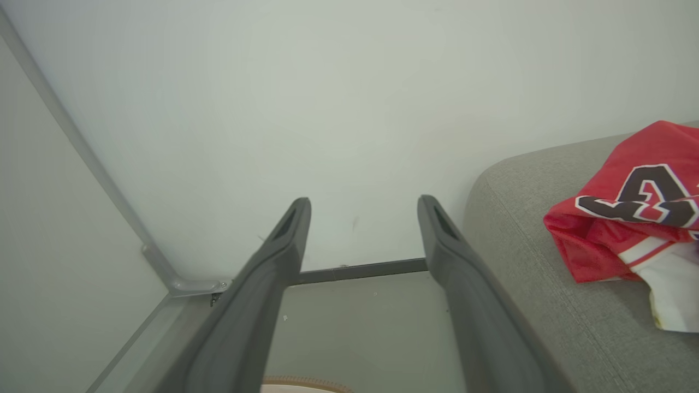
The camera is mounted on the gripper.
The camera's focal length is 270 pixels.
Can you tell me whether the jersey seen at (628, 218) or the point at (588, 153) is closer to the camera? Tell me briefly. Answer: It looks like the jersey seen at (628, 218) is nearer.
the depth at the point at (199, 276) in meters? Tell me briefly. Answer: Estimated at 0.836 m.
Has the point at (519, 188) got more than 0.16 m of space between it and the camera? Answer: yes
